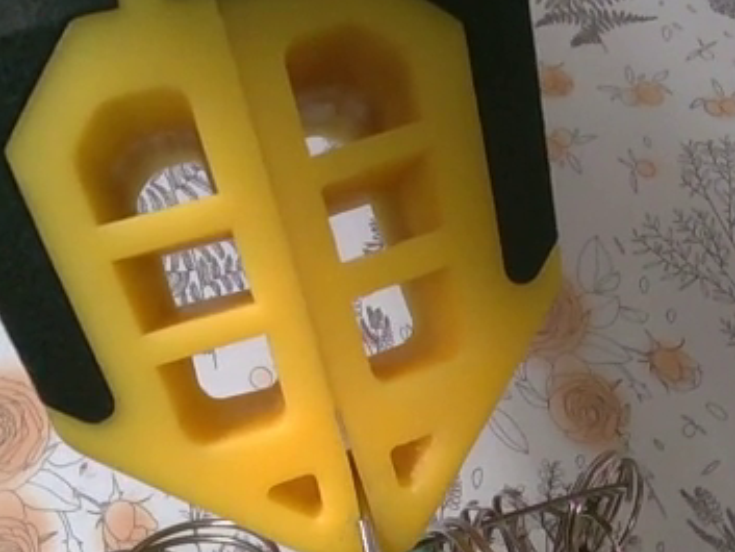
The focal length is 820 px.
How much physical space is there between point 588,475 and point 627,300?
0.239ft

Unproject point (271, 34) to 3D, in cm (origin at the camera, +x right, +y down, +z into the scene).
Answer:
(-0.8, -2.0, 6.7)

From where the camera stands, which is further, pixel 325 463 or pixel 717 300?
pixel 717 300

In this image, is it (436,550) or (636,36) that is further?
(636,36)

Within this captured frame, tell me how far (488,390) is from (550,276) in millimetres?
13

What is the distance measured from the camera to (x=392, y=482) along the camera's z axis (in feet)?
0.278

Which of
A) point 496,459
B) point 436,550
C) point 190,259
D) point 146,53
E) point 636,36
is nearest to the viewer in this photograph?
point 146,53

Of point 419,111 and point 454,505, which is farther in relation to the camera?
point 454,505

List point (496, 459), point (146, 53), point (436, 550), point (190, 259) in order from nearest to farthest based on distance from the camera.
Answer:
point (146, 53) < point (436, 550) < point (496, 459) < point (190, 259)

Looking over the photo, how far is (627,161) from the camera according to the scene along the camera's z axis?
346mm

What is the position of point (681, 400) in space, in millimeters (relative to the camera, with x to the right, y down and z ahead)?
(114, 45, 293)

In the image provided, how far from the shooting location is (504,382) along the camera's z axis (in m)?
0.084

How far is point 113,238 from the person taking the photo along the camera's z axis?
2.73 inches

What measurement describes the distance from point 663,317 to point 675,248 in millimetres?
33

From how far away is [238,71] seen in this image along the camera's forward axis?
6.7 centimetres

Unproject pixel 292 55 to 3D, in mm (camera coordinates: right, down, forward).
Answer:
(-6, -19, 69)

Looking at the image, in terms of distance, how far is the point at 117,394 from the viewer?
0.074 m

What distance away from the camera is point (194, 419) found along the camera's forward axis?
7.9 cm

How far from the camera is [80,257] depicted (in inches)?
2.73

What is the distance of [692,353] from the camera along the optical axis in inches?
11.95

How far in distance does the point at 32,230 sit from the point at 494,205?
4.1cm

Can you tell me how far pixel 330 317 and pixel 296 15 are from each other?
27mm

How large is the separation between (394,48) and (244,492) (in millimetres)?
45
